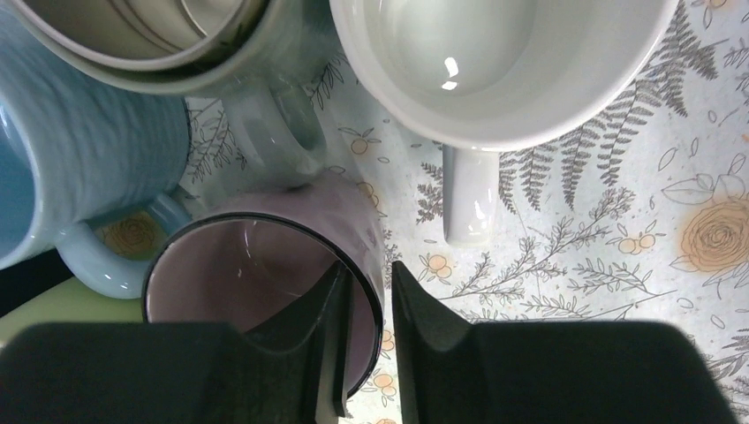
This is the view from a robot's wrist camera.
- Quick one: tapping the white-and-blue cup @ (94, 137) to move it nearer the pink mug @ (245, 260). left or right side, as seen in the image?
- left
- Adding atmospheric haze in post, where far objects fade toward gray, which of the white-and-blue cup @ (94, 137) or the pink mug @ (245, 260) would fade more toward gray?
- the pink mug
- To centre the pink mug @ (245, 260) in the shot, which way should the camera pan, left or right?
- left
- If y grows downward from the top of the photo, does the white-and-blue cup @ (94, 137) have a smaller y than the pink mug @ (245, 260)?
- yes
